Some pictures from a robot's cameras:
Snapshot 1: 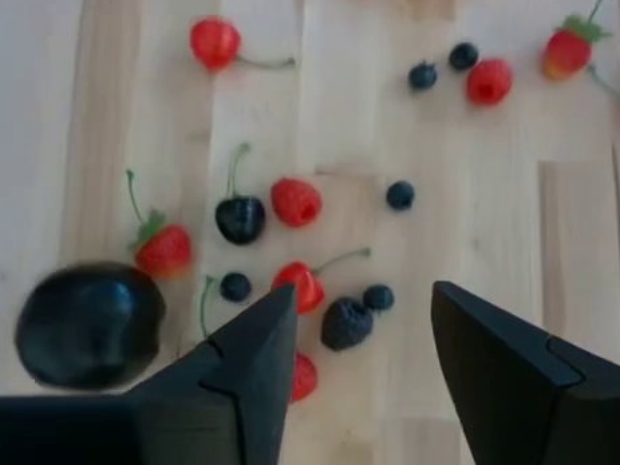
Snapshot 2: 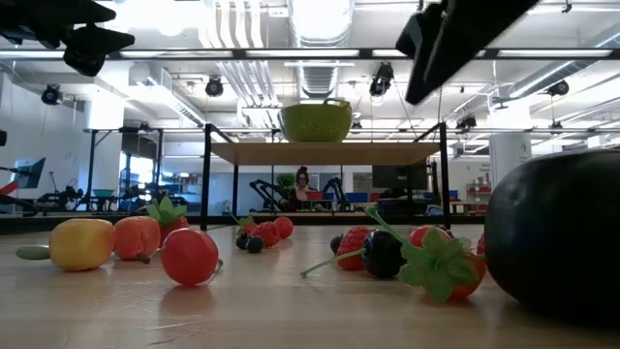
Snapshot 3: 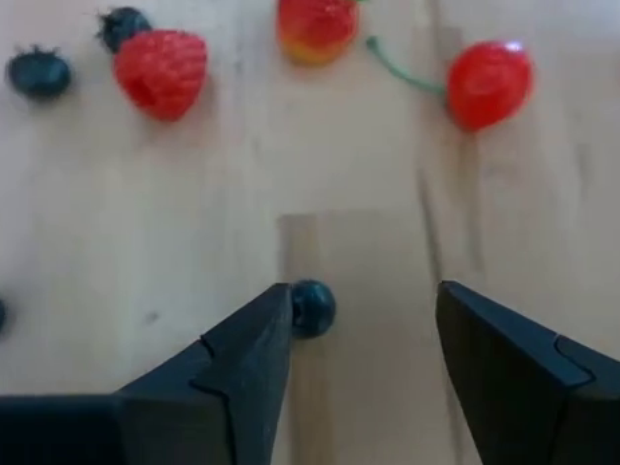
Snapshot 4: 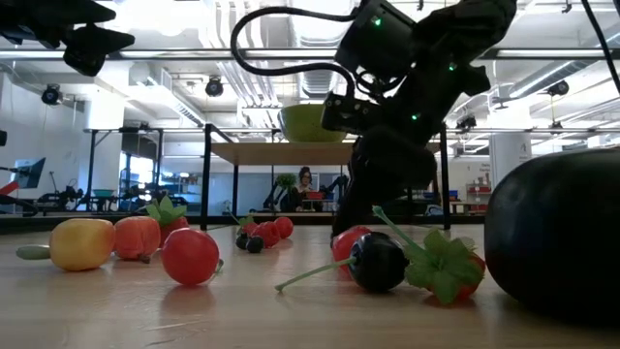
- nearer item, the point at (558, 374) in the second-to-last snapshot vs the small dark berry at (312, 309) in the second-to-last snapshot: the point at (558, 374) in the second-to-last snapshot
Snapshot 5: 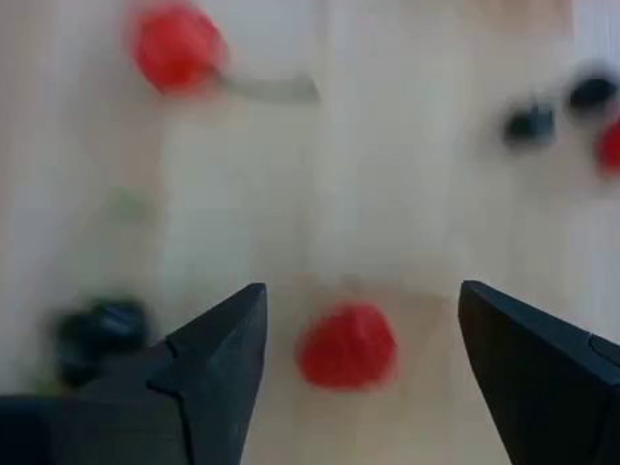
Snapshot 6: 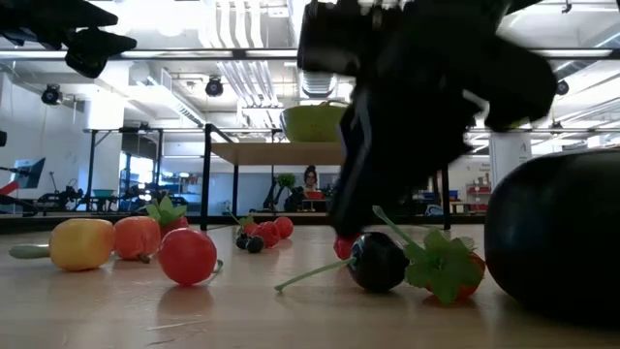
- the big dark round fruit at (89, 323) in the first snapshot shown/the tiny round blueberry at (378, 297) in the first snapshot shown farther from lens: the tiny round blueberry
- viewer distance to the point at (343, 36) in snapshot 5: 14.8 centimeters
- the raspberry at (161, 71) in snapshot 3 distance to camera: 11.6 centimeters
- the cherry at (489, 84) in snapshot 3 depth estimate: 12.2 centimeters
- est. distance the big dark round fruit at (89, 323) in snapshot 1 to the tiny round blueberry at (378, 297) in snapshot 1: 12.6 centimeters
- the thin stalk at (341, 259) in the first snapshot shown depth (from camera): 22.5 centimeters
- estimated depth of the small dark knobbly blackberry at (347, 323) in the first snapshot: 20.3 centimeters
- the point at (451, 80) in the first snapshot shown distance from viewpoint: 23.9 centimeters
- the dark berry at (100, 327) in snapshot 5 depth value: 11.1 centimeters
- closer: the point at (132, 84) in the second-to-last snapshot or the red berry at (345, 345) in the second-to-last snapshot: the red berry at (345, 345) in the second-to-last snapshot
